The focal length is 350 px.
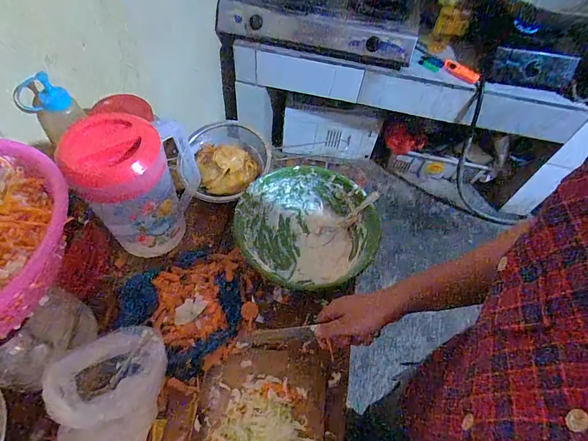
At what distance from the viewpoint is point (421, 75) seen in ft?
4.514

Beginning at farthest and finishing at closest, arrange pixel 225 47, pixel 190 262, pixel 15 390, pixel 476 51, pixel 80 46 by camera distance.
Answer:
pixel 476 51 > pixel 225 47 > pixel 80 46 > pixel 190 262 > pixel 15 390

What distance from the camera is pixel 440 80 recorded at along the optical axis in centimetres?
133.4

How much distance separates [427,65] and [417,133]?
12.94 inches

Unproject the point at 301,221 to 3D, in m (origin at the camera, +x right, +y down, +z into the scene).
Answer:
(0.015, 0.002, 0.703)

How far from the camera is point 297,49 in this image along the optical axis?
1.341m

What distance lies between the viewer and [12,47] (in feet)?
1.811

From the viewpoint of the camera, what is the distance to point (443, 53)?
149.0 centimetres

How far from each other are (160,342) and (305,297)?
0.238m

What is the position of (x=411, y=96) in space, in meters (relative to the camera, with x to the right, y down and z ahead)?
(0.460, -0.486, 1.375)

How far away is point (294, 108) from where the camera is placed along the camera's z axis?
1.633m

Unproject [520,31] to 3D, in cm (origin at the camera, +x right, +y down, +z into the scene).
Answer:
(90.9, -75.7, 141.3)

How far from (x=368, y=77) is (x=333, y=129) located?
0.402 metres

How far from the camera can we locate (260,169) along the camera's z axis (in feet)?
2.240

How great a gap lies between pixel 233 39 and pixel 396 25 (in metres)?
0.604

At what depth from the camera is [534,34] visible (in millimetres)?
1405

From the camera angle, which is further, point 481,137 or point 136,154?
point 481,137

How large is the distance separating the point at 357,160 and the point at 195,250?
142.7 cm

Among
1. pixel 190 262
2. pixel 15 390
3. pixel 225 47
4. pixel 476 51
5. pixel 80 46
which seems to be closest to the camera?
pixel 15 390

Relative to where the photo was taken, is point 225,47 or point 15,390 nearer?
point 15,390

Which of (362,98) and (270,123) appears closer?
(362,98)

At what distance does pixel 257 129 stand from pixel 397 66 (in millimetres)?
737

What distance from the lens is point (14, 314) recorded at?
1.076 ft
